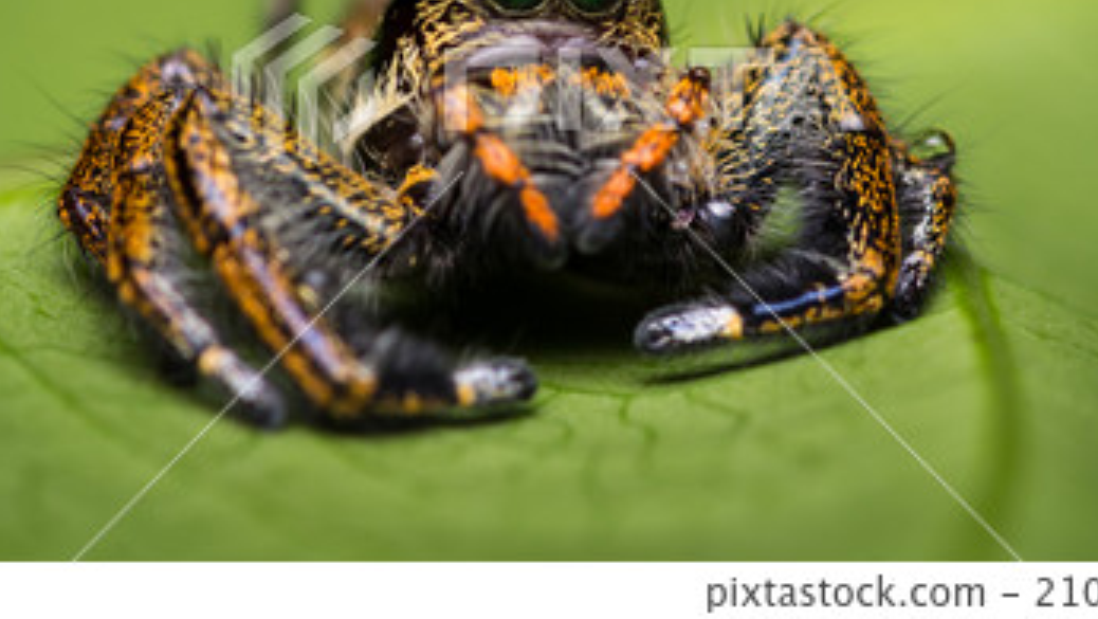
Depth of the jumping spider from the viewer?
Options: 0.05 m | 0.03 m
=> 0.03 m
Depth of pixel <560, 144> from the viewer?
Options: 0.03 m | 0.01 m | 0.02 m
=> 0.03 m
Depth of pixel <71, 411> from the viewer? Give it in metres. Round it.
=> 0.03 m
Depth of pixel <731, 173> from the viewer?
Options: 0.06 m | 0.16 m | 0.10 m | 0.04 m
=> 0.04 m
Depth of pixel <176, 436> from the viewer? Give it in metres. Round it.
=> 0.03 m
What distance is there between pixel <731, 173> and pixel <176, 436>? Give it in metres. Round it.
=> 0.01 m
